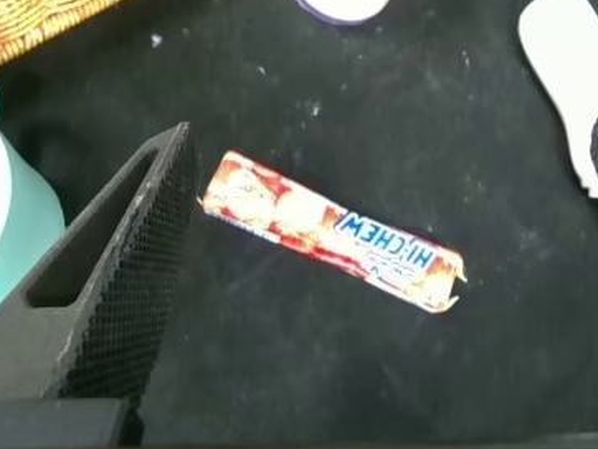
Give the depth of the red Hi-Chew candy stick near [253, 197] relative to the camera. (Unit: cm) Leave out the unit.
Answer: 24.8
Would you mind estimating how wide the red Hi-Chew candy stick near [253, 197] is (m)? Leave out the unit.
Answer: 0.027
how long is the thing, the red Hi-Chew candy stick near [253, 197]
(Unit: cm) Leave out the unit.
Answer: 12.3
